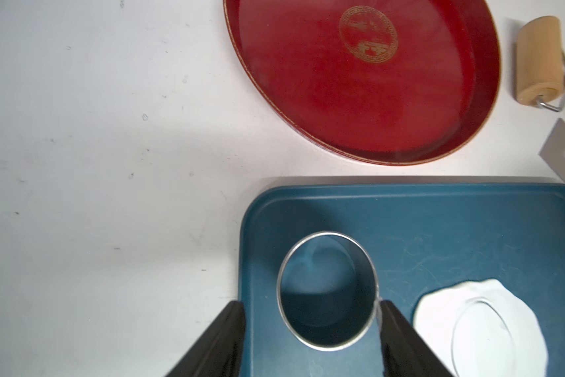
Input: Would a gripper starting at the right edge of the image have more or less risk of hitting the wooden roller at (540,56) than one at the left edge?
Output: more
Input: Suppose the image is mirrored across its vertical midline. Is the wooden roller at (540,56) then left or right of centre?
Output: left
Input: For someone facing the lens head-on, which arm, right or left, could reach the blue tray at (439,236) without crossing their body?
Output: left
